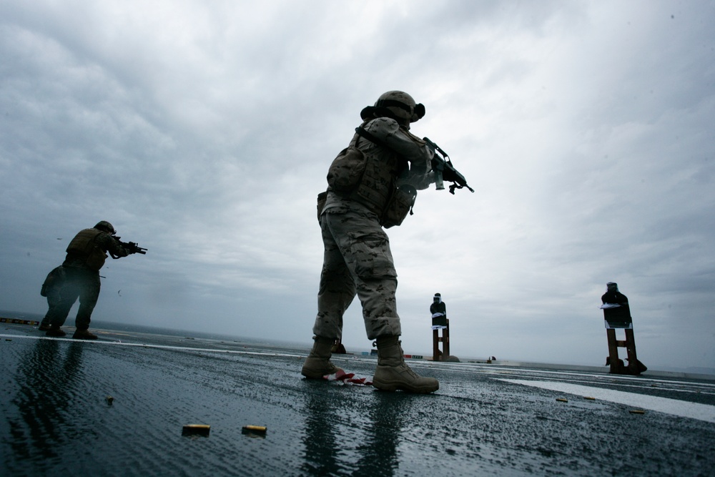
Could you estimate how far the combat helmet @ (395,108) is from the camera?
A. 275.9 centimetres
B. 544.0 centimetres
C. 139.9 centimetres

A

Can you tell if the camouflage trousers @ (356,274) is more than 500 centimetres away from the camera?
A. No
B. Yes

A

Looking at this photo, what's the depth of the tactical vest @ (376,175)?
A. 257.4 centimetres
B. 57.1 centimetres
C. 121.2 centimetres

A

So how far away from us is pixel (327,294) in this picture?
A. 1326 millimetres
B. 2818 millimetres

B

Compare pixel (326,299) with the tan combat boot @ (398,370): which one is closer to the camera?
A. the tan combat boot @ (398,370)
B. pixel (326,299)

A

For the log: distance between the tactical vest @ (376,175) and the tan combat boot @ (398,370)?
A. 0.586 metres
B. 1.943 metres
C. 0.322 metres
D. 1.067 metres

D

